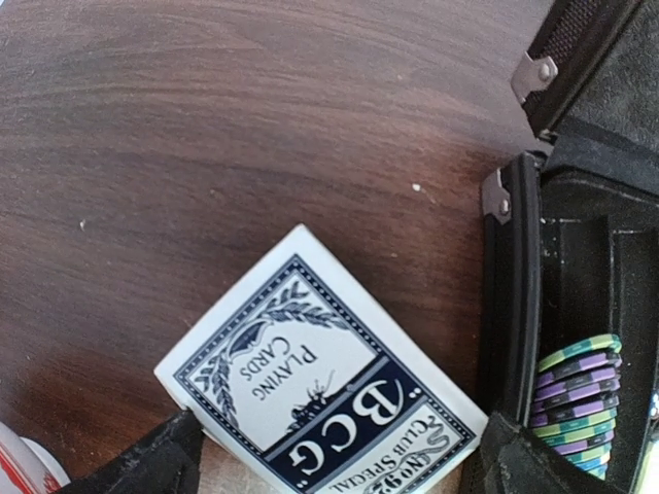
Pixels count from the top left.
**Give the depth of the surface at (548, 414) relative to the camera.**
It's 8.9 centimeters away.

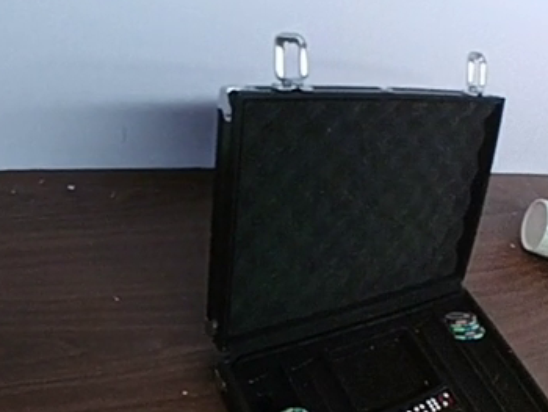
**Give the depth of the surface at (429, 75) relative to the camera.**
It's 67.1 centimeters away.

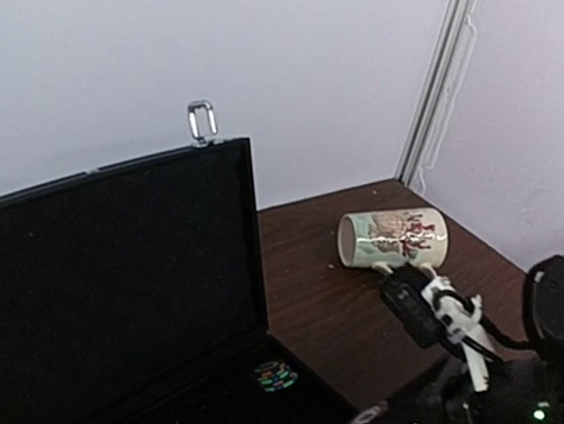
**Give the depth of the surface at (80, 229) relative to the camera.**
It's 33.5 centimeters away.

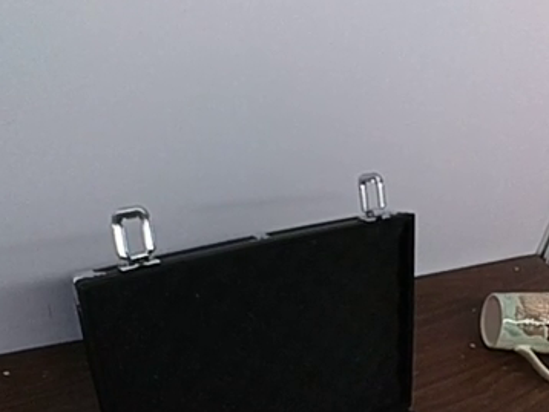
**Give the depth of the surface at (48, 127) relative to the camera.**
It's 46.6 centimeters away.

